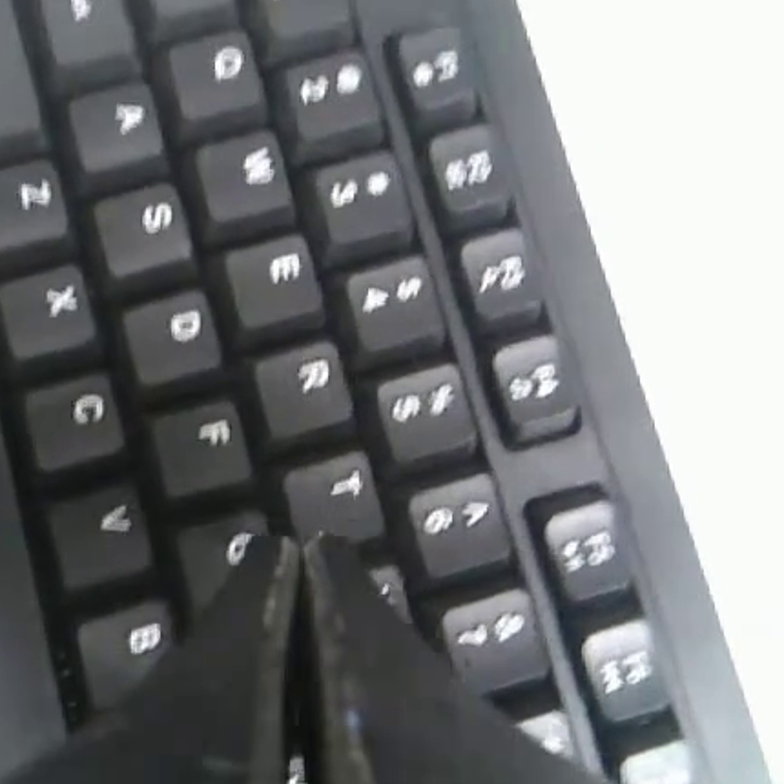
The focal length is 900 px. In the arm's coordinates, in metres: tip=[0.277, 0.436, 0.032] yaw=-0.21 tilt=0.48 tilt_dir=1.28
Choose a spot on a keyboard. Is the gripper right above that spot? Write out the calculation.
Keyboard: at (146, 283)
Going straight down, the gripper lands at: (288, 623)
Gap right in the image ~ -0.025 m
Gap up in the image ~ 0.056 m
Image right, in the arm's axes = (cos(yaw), sin(yaw)) = (cos(-0.21), sin(-0.21)) = (0.978, -0.208)
Image up, in the arm's axes = (-sin(yaw), cos(yaw)) = (0.208, 0.978)
Move = gap right * image right + gap up * image up = -0.025 * (0.978, -0.208) + 0.056 * (0.208, 0.978) = (-0.013, 0.060) m
Target = tip + move = (0.277, 0.436) + (-0.013, 0.060) = (0.264, 0.496) m
Distance to move = sqrt((-0.013)**2 + 0.060**2) = 0.061 m
Lined up (within 0.02 m)? 0.061 >= 0.02, so no
